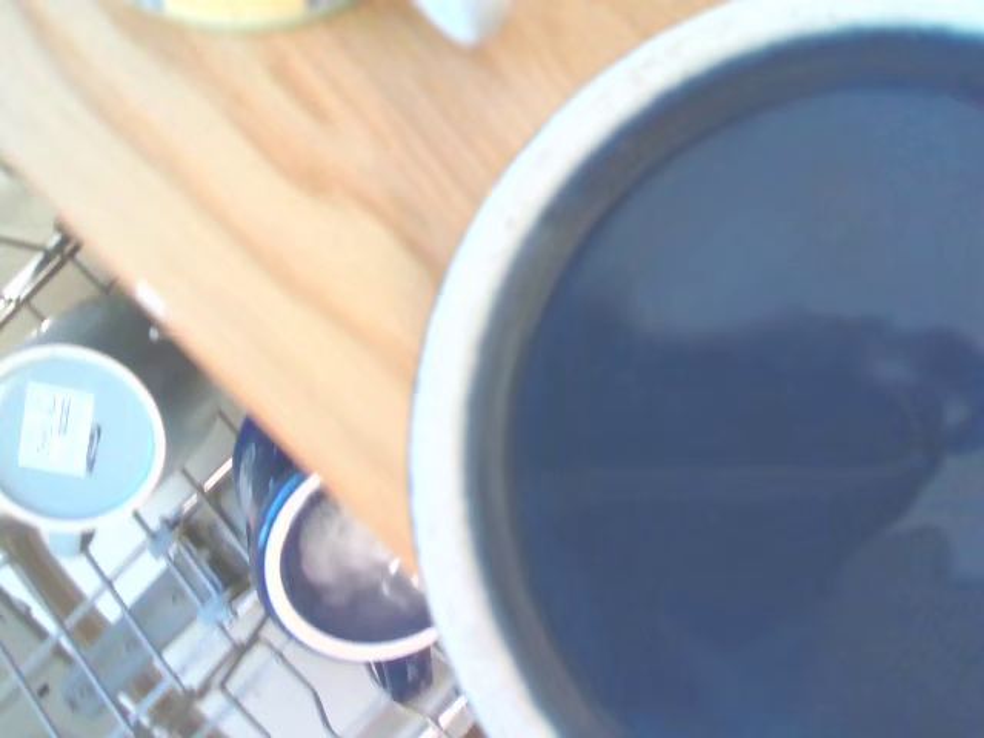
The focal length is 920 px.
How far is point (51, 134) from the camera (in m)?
0.175
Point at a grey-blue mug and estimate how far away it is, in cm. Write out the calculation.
Position in the image: (77, 438)
Endpoints: (15, 350), (150, 491)
Size in pixels = √((150 − 15)² + (491 − 350)²) = 195 px
Actual size ≈ 7.5 cm
Distance from the camera = focal length × actual size ÷ size in pixels = 920 × 7.5 ÷ 195 = 35.4 cm
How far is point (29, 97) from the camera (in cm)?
17.5
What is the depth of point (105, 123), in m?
0.175
